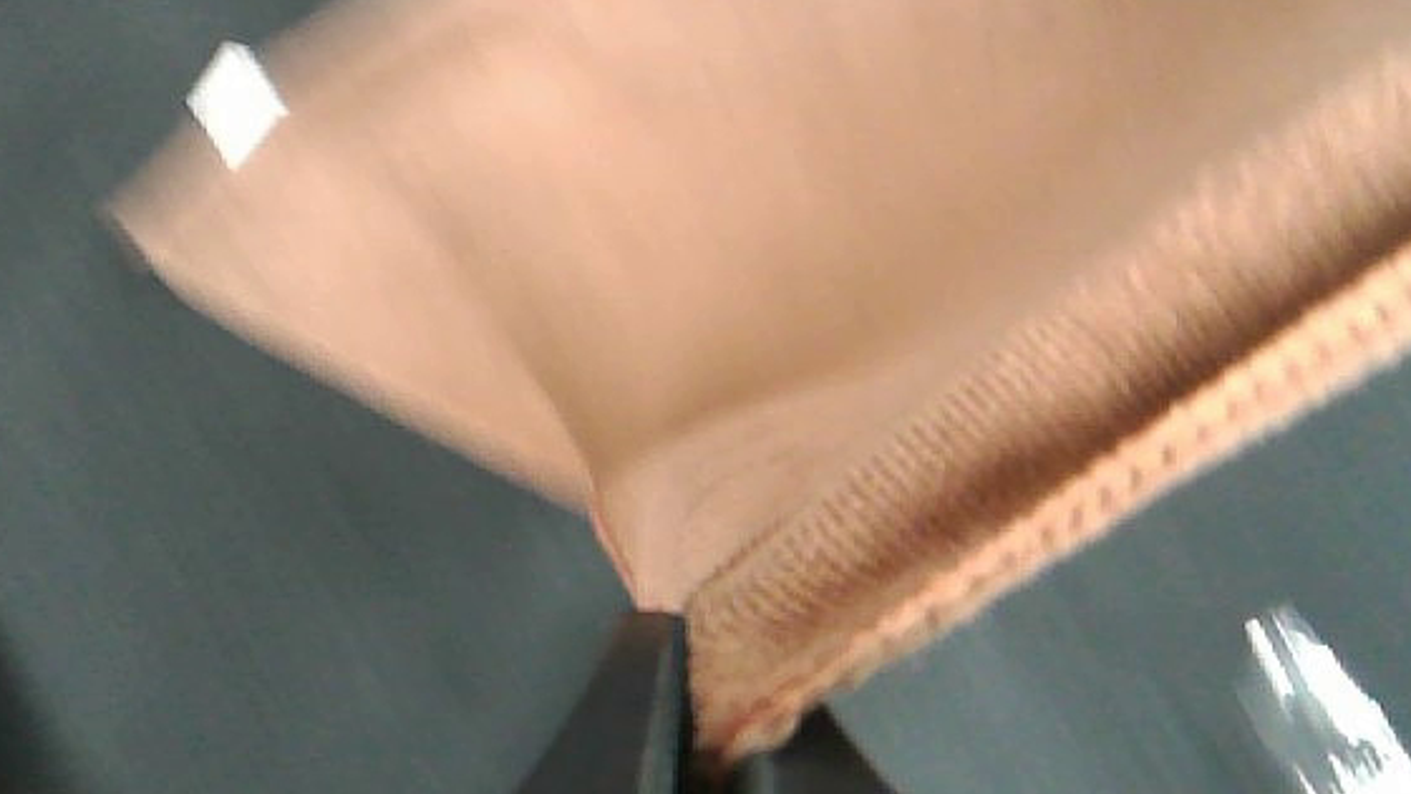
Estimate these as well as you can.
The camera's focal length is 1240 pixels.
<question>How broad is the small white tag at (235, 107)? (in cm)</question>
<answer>Around 2.8 cm across.</answer>
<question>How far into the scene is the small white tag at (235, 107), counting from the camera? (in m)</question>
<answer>0.446 m, roughly.</answer>
